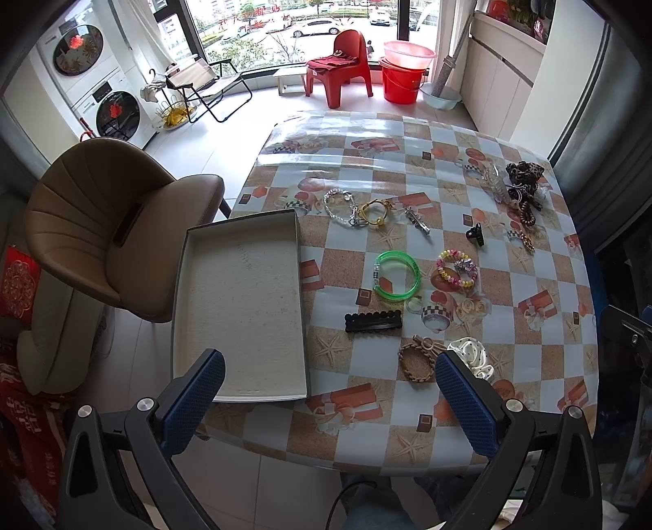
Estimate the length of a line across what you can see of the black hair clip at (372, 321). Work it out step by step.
Physical size ~ 8.2 cm
Endpoints: (344, 324), (402, 319)
Size in pixels = sqrt((402 - 344)**2 + (324 - 319)**2) = 58 px
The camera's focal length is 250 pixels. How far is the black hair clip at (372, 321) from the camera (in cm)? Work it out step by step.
Depth = focal length * physical size / size in pixels = 250 * 8.2 / 58 = 35.3 cm
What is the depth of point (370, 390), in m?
0.32
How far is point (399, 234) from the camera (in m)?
0.41
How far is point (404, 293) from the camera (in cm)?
35.7
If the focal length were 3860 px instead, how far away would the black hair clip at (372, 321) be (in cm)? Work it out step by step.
Depth = focal length * physical size / size in pixels = 3860 * 8.2 / 58 = 545.7 cm
